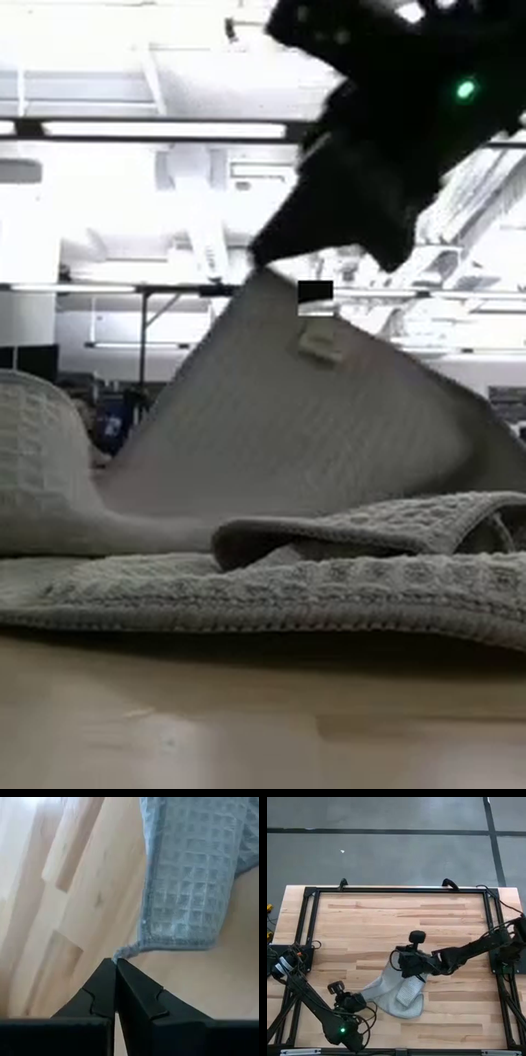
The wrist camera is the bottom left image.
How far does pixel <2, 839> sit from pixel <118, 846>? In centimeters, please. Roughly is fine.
around 18 centimeters

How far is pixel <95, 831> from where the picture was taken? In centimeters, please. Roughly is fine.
around 22 centimeters

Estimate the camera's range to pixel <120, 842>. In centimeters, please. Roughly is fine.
around 21 centimeters

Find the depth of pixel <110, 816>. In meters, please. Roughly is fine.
around 0.21 meters

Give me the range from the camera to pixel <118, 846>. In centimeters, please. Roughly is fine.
around 21 centimeters

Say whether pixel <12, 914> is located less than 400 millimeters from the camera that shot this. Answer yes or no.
yes

